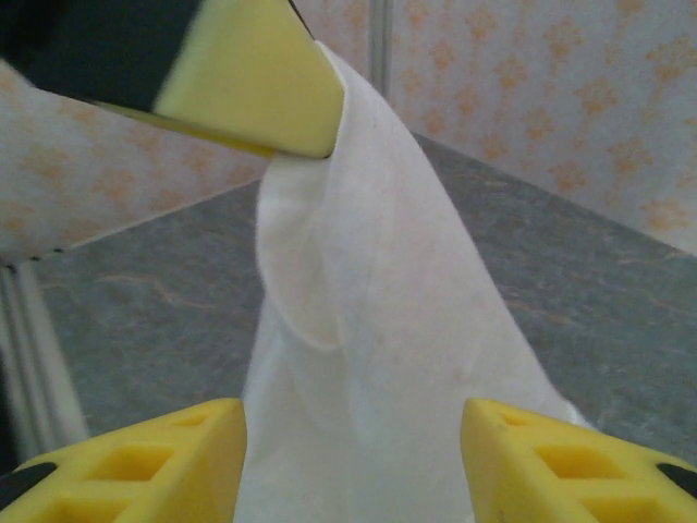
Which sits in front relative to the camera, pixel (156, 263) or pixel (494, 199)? Pixel (156, 263).
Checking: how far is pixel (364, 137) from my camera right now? 105 millimetres.
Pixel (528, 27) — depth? 620 millimetres.
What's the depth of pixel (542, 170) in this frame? 693 millimetres.
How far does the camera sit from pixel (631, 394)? 408 millimetres.
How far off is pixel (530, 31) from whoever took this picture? 619 millimetres.
